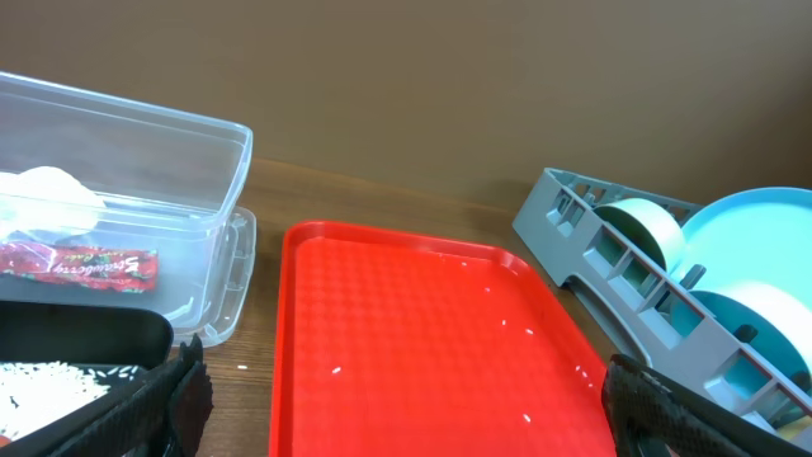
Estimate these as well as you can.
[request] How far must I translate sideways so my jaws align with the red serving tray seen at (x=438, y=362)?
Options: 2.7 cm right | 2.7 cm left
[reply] 2.7 cm right
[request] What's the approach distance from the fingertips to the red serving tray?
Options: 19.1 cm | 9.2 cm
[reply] 19.1 cm
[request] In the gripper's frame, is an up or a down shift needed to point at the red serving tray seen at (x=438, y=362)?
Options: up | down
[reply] down
